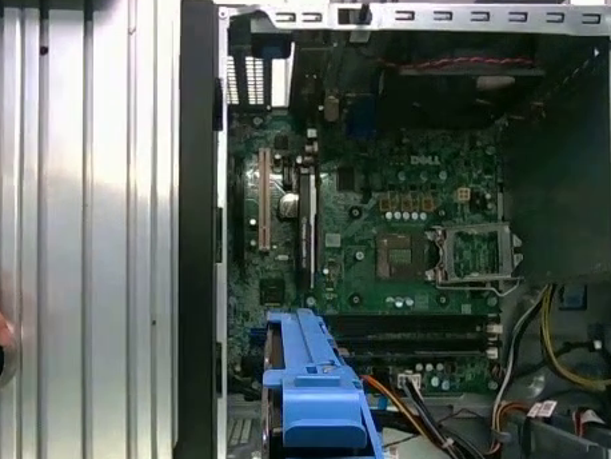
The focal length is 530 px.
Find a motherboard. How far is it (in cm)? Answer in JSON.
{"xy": [379, 232], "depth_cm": 45.4}
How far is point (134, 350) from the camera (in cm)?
47.3
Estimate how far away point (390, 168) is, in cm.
45.8
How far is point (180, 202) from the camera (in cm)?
29.5
